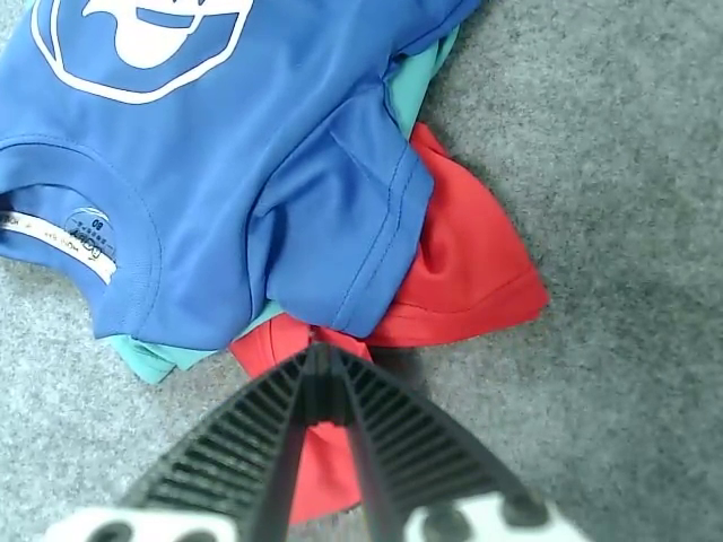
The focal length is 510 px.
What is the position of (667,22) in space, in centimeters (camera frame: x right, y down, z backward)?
(15.2, -12.3, -25.1)

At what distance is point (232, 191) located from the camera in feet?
0.693

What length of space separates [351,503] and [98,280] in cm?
15.9

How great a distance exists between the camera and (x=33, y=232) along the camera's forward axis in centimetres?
26.2

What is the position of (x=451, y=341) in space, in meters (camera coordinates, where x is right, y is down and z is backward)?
(0.043, 0.032, -0.237)

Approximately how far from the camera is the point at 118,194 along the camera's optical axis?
24.2 centimetres

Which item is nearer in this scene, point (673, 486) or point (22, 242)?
point (673, 486)

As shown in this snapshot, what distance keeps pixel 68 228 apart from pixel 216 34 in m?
0.119

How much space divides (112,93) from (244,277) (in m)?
0.115

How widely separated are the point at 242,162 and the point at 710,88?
22.5 cm

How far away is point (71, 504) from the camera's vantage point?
266 millimetres

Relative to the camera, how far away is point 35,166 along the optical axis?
0.833 feet

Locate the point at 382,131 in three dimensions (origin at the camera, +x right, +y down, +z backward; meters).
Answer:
(0.009, -0.057, -0.207)

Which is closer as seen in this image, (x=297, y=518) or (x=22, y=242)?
(x=297, y=518)

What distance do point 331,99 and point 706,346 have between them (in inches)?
7.98

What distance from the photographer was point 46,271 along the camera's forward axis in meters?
0.280

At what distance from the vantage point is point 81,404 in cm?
27.1

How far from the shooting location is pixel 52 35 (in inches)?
9.85

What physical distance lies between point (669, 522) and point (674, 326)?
0.089m

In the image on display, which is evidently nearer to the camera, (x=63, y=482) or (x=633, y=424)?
(x=633, y=424)

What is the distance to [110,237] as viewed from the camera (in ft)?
0.807
